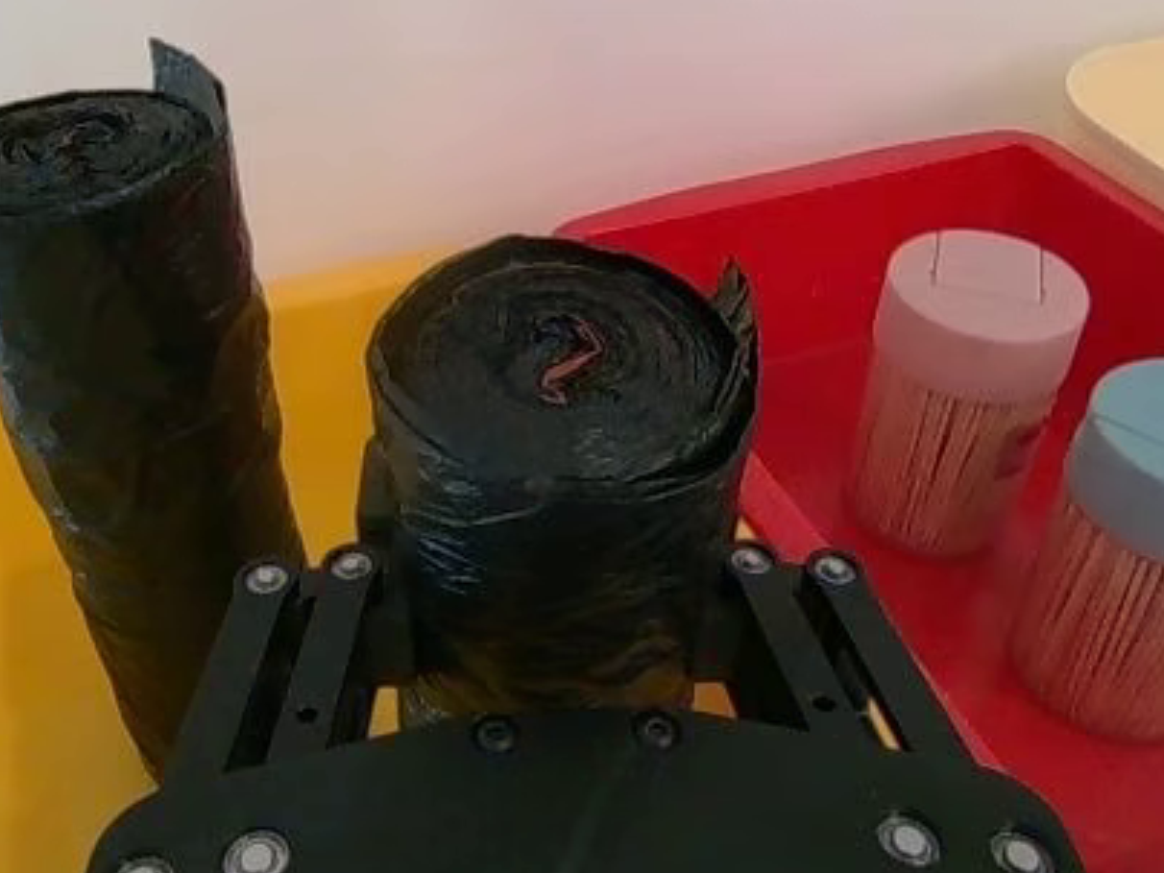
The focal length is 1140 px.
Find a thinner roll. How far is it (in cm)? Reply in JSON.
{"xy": [82, 208], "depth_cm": 17.7}
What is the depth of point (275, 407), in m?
0.243
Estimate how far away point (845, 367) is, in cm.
42.9
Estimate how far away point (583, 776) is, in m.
0.115
